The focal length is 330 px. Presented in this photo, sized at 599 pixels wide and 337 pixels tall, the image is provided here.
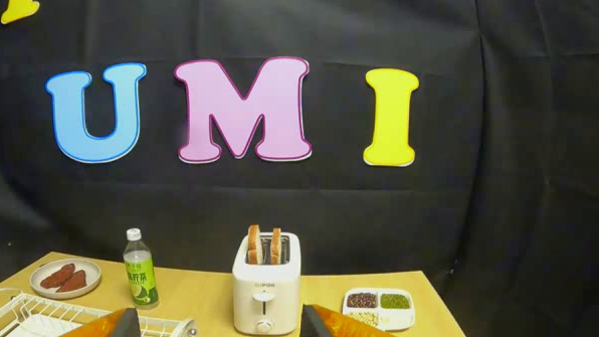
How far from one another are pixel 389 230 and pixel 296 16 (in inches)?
28.60

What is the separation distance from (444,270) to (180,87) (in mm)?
1042

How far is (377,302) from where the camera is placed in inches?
25.91

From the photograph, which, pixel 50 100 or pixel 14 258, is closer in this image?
pixel 50 100

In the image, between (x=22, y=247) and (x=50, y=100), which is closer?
(x=50, y=100)

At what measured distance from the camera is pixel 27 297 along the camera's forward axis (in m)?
0.45

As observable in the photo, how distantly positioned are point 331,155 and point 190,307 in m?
0.55

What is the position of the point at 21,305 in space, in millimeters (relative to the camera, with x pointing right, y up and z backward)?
(-562, -335, -446)

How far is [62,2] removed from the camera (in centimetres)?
68.9

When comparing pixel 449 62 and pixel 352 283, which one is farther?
pixel 449 62

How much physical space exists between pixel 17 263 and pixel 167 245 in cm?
62.8

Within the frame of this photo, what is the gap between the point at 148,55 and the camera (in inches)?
29.89

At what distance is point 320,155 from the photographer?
2.841 feet

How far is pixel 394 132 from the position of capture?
88.7 cm

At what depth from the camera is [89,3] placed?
0.71 meters

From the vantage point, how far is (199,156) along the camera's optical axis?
81.8 cm

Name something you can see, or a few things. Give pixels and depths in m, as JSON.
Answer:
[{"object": "white divided tray", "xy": [379, 307], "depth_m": 0.638}, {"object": "table", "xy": [213, 289], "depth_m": 0.723}, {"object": "small dish", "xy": [64, 278], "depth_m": 0.632}, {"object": "white dish rack", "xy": [23, 325], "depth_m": 0.416}, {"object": "white toaster", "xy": [266, 288], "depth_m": 0.520}, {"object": "green-labelled bottle", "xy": [140, 270], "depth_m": 0.573}]

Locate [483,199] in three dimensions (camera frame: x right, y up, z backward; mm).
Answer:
(598, -102, -930)
